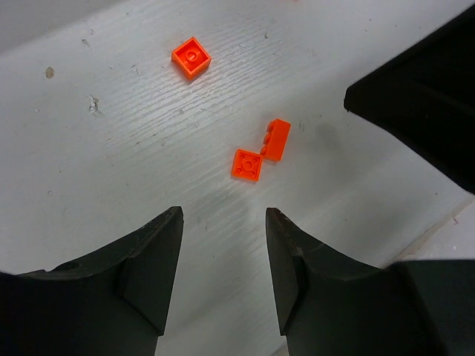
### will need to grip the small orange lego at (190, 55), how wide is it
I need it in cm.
1.7 cm

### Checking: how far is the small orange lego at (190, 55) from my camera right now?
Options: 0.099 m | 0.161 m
0.161 m

